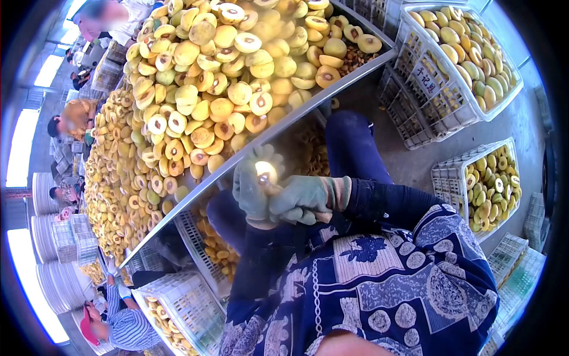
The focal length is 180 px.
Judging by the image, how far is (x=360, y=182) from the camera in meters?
0.277

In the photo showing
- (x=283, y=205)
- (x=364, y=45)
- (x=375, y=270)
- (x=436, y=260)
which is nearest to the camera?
(x=436, y=260)

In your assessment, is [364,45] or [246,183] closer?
[246,183]

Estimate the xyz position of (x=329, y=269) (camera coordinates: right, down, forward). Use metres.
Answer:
(0.077, 0.141, 0.242)

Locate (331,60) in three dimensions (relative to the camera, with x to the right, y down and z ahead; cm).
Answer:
(13.4, -29.4, 38.1)

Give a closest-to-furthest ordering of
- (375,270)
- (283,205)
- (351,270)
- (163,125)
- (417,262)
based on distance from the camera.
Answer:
(417,262) < (375,270) < (351,270) < (283,205) < (163,125)

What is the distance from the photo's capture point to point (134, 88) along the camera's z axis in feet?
1.121

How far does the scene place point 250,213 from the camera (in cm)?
31.1

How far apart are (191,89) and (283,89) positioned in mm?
232

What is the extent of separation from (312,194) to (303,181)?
0.028 m

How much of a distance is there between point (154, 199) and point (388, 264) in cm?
74.0

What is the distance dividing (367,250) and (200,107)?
1.600 ft

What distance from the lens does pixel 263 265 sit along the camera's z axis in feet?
1.018

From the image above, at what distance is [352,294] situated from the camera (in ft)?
0.593

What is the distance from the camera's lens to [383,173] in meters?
0.378

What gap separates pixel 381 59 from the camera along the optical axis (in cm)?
33.3

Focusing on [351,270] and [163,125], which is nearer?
[351,270]

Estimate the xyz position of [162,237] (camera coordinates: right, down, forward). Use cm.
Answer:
(-73.7, 38.7, 93.6)

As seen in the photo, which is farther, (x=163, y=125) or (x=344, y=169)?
(x=163, y=125)

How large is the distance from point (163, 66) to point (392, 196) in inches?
22.74

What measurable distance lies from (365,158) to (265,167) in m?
0.215

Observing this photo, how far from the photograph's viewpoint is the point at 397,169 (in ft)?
2.354

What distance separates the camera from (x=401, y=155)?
0.707m
